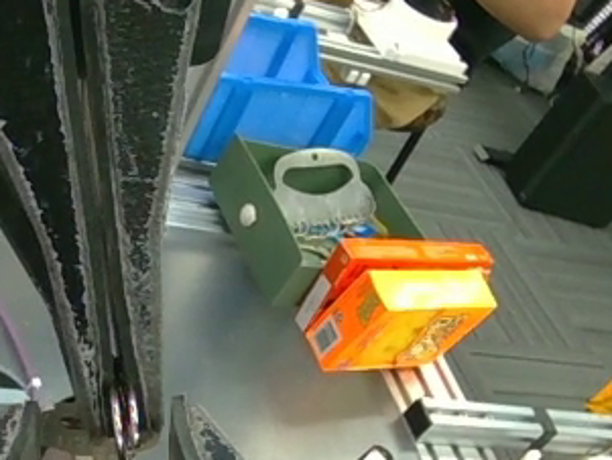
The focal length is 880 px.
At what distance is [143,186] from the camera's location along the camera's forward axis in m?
0.136

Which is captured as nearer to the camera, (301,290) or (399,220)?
(301,290)

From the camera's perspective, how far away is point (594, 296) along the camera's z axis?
298.3cm

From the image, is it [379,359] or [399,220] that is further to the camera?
[399,220]

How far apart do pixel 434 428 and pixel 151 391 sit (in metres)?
0.700

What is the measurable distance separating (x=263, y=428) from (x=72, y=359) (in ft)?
1.988

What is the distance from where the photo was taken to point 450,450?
0.830 m

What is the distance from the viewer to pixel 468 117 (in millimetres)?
3678

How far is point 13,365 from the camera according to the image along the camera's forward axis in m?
0.659

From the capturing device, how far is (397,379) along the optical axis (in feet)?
2.864

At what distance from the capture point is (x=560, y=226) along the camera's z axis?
327.1 cm

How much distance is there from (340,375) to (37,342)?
0.954 feet

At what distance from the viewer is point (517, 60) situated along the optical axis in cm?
434.1

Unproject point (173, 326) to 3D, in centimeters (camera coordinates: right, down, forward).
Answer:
(-11.9, 8.7, 78.0)

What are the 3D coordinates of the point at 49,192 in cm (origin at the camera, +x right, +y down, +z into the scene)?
(-3.9, -0.6, 13.1)

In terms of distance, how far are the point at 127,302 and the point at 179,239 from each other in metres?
0.742

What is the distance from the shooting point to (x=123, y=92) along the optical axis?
130mm

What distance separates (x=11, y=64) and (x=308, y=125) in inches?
35.54

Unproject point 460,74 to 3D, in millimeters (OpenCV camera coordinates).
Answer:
(230, -242, 1495)

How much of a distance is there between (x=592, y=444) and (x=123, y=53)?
2.873 ft
